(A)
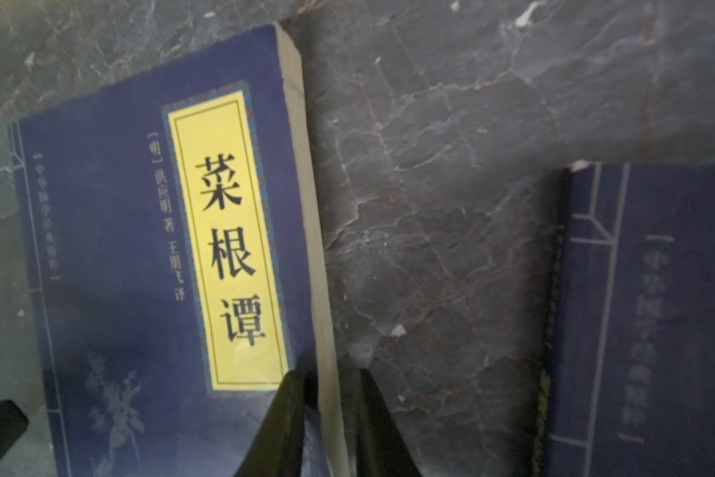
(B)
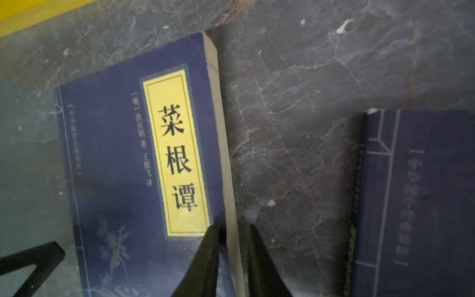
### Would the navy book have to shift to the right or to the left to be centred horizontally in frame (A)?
Right.

